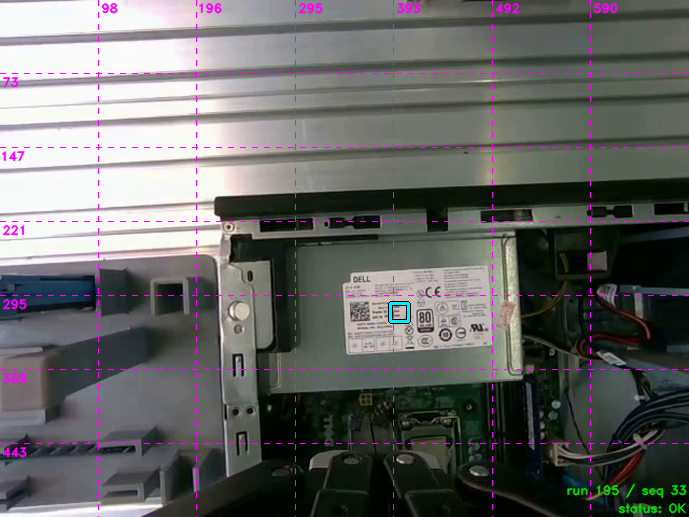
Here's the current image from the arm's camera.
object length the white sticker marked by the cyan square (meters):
0.076
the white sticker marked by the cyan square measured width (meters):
0.042
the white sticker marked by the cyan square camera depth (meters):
0.222
